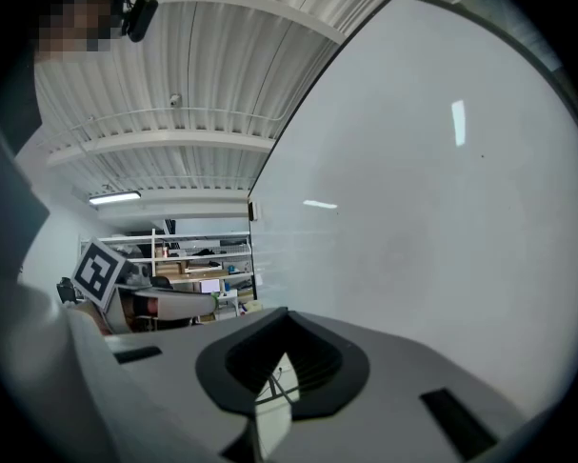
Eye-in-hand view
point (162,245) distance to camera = 2.25 m
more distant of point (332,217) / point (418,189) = Point (332,217)
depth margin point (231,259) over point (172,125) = 1.51 m
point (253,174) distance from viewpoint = 2.73 m
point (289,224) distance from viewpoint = 0.48 m
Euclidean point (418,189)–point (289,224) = 0.37 m
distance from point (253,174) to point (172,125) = 1.66 m
